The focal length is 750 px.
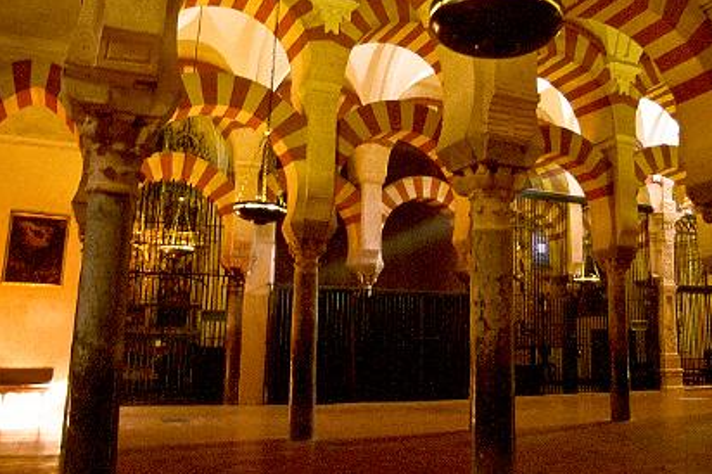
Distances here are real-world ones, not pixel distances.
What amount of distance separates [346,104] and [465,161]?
6.32m

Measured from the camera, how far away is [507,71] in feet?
12.9

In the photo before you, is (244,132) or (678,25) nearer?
(678,25)

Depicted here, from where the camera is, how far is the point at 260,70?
10.8m

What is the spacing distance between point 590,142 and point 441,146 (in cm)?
562

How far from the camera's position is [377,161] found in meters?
12.5

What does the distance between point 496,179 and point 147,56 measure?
181cm

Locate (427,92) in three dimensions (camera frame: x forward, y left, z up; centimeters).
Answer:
(1274, -123, 248)

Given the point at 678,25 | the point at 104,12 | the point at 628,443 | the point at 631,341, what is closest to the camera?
the point at 104,12

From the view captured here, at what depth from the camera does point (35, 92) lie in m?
7.82

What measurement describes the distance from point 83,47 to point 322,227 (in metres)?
4.07

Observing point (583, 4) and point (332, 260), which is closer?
point (583, 4)

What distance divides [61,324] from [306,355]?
4435 mm

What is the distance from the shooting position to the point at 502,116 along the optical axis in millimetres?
3920

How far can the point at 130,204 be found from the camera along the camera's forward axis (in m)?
3.63

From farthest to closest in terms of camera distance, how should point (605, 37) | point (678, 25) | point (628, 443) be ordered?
point (605, 37) > point (628, 443) > point (678, 25)

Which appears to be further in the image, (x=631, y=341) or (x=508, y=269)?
(x=631, y=341)

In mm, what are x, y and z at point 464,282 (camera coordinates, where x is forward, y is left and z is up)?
(12658, -1830, -763)

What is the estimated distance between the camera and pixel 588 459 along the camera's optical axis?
18.4ft

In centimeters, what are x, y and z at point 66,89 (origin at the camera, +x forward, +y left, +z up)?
(350, 127, 66)

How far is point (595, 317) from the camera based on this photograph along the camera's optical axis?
48.7ft

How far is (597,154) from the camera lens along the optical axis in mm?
8953

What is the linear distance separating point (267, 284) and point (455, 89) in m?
8.14
